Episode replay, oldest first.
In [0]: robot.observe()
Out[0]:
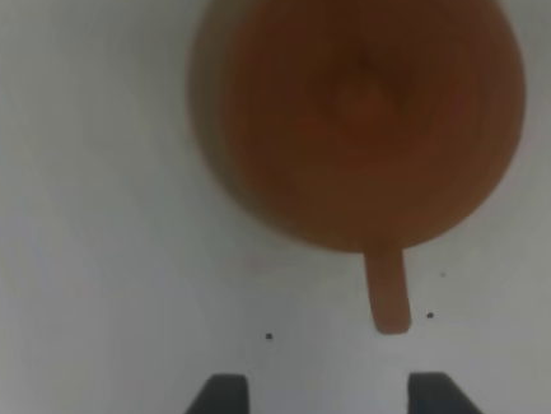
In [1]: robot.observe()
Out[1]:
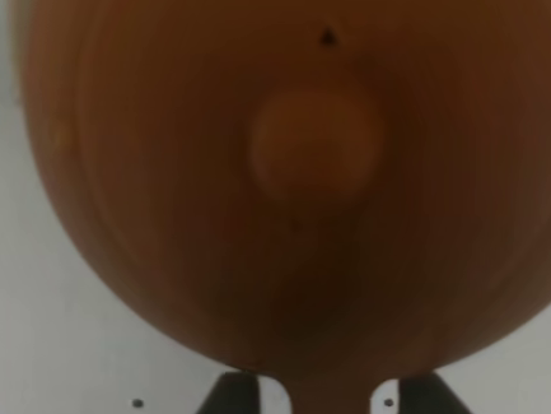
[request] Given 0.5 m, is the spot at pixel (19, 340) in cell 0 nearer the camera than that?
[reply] yes
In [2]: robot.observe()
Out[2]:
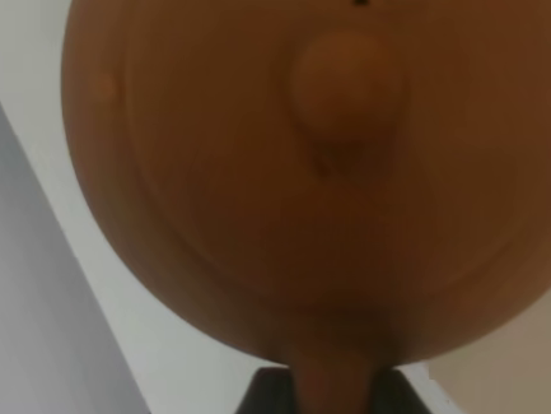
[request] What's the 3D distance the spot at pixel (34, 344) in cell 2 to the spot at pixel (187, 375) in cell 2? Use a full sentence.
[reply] The straight-line distance between the spot at pixel (34, 344) in cell 2 and the spot at pixel (187, 375) in cell 2 is 0.058 m.
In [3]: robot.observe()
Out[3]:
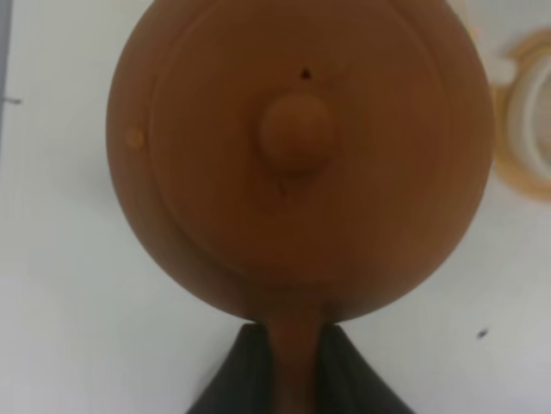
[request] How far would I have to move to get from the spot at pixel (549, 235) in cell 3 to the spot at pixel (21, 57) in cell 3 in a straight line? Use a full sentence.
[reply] A straight line from the spot at pixel (549, 235) in cell 3 to the spot at pixel (21, 57) in cell 3 would be 0.234 m long.
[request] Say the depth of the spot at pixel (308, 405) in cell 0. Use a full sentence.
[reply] The estimated depth of the spot at pixel (308, 405) in cell 0 from the camera is 0.302 m.
